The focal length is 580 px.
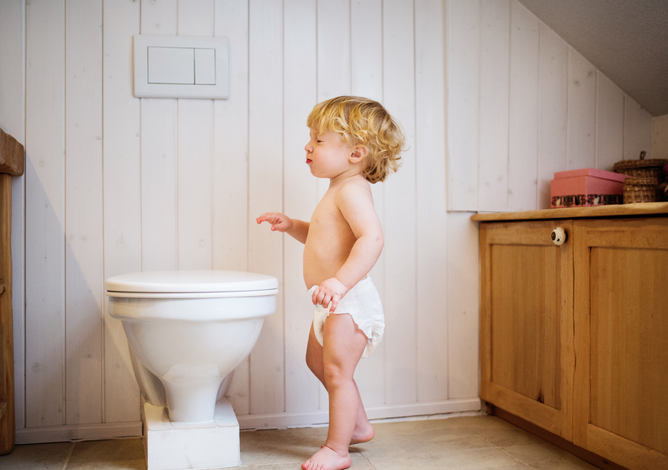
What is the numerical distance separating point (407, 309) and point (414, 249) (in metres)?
0.19

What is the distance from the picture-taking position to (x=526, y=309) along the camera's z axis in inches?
64.8

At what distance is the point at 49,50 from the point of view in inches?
64.9

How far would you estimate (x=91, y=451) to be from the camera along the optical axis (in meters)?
1.55

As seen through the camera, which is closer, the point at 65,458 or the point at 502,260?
the point at 65,458

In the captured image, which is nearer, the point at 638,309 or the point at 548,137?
the point at 638,309

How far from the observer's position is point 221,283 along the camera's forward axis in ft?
4.04

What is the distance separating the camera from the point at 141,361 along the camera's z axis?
136 centimetres

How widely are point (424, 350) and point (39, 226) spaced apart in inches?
47.1

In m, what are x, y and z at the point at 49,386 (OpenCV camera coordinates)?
(-0.80, 0.43, 1.65)

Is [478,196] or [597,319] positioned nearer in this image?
[597,319]

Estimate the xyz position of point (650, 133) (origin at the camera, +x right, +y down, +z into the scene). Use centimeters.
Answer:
(109, -35, 199)

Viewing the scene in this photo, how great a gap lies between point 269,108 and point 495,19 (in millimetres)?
799

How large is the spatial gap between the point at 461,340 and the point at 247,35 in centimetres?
116

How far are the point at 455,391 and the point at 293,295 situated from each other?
0.62 m

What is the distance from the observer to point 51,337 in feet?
5.42

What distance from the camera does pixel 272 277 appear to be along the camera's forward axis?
1.34m

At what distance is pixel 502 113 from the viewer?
1.90 m

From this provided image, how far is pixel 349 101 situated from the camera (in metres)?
1.44

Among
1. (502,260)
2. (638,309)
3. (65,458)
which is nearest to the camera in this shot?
(638,309)

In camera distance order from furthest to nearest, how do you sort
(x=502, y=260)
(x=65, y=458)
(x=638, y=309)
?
(x=502, y=260), (x=65, y=458), (x=638, y=309)

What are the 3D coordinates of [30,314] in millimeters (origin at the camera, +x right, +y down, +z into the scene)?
(-846, 222, 1640)

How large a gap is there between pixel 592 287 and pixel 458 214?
0.58m
